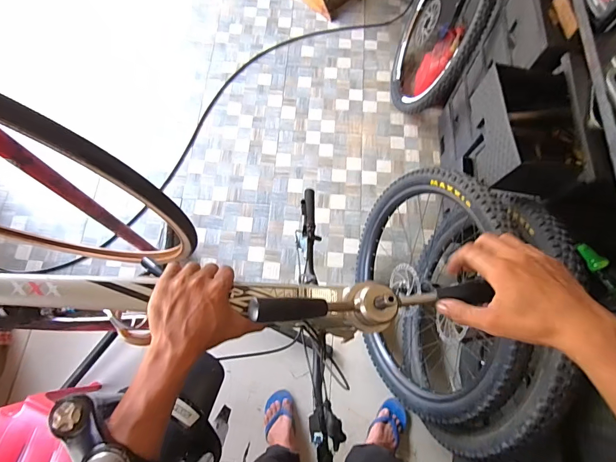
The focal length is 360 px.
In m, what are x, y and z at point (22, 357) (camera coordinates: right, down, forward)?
(-1.082, 0.480, 1.350)

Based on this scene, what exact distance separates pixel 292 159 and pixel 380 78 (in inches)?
24.92

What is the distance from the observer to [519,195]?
3.330ft

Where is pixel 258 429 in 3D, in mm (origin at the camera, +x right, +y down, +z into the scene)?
(-176, 704, 1283)

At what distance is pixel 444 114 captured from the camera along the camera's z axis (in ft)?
5.568

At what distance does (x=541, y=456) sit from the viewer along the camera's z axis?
79.0 cm

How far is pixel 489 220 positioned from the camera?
0.855m

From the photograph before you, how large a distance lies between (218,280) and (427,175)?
81.6 cm

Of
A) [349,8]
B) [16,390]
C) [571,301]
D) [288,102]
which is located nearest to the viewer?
[571,301]

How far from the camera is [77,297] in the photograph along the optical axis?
0.470 m

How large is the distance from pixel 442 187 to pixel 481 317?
690 millimetres

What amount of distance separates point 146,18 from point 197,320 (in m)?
2.168

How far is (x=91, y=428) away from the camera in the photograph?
14.56 inches

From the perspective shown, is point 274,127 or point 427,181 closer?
point 427,181

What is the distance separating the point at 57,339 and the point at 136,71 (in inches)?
54.88

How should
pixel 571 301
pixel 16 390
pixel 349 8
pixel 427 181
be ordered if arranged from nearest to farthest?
pixel 571 301 → pixel 427 181 → pixel 16 390 → pixel 349 8

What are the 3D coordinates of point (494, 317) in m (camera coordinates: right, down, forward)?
(0.189, 0.088, 0.375)

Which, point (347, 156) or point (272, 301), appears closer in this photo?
point (272, 301)

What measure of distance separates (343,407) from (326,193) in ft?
2.846

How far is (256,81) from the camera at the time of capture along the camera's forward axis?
1.820m

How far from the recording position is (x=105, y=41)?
6.561 ft

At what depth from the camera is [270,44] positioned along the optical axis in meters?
1.897

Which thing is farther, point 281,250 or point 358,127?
point 358,127
